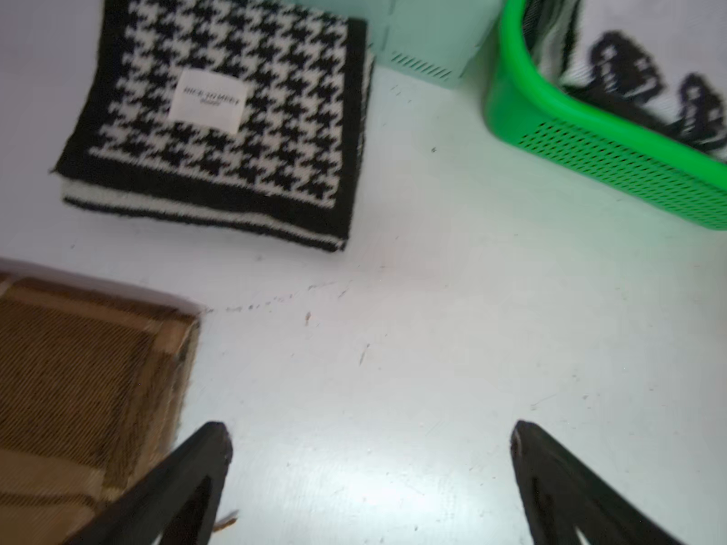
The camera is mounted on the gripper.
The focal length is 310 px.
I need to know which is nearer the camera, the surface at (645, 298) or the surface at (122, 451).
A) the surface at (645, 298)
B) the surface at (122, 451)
B)
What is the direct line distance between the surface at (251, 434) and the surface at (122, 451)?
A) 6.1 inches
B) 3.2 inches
B)
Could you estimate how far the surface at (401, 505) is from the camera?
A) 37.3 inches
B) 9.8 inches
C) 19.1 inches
B)
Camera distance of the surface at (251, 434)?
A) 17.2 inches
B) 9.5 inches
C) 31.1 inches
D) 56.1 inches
B)
